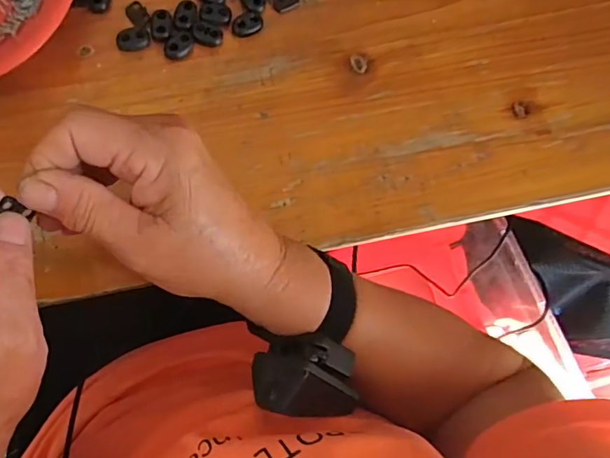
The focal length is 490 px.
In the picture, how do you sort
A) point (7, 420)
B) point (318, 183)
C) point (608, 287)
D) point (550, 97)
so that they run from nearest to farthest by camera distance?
point (7, 420)
point (318, 183)
point (550, 97)
point (608, 287)

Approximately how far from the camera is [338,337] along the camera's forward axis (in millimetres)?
275

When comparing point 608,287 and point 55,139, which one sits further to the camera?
point 608,287

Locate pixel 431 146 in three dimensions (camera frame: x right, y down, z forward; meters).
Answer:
(0.081, -0.054, 0.362)

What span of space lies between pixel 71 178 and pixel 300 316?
0.131 m

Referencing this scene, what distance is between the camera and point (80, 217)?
7.88 inches

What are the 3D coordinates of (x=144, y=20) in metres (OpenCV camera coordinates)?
(-0.109, -0.139, 0.329)

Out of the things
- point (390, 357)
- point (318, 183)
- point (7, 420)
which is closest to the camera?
point (7, 420)

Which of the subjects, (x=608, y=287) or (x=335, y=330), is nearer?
(x=335, y=330)

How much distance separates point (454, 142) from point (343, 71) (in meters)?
0.090

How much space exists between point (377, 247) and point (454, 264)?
0.359 feet

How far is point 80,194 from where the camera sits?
0.656ft

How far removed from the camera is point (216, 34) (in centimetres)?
34.1

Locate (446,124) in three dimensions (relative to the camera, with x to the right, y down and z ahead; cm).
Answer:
(9.2, -7.0, 37.0)

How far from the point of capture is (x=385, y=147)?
35.4 centimetres

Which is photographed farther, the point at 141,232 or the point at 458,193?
the point at 458,193

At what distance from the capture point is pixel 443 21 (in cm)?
38.8

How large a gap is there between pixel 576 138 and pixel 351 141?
161mm

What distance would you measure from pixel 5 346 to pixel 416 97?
11.97 inches

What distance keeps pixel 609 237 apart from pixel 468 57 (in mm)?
465

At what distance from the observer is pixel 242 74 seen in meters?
0.343

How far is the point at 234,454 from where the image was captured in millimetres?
219

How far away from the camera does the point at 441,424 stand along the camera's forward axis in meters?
0.312
